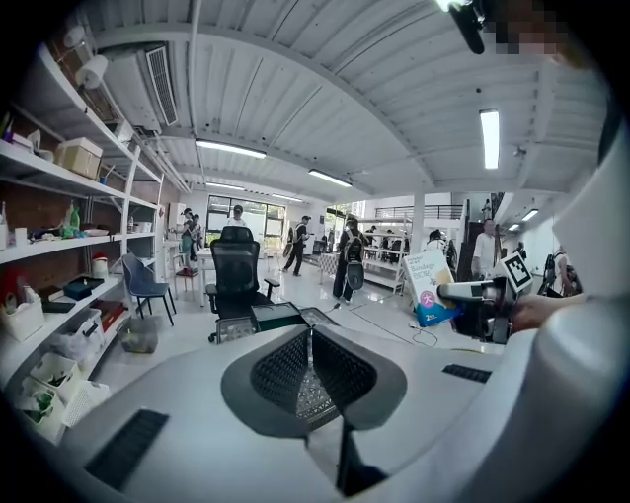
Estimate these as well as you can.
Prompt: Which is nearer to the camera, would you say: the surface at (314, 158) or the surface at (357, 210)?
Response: the surface at (314, 158)

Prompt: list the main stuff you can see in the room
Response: shelves, chairs, people, ceiling lights, a printed box, bins, stairs

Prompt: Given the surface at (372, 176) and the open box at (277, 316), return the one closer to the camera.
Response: the open box at (277, 316)

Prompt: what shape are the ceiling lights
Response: long thin rectangles

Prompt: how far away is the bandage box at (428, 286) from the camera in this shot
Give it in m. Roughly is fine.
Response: about 0.2 m

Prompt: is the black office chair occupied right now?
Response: No, nobody is sitting in it.

